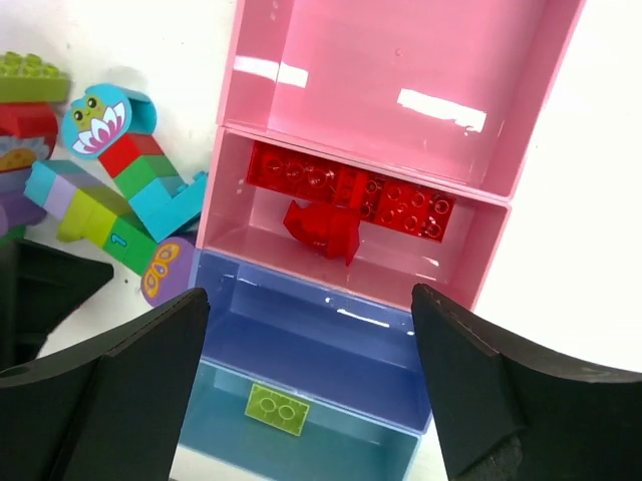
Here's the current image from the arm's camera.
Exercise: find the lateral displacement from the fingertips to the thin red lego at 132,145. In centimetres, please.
left 13.0 centimetres
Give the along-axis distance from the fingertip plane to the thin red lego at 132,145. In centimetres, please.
15.3 centimetres
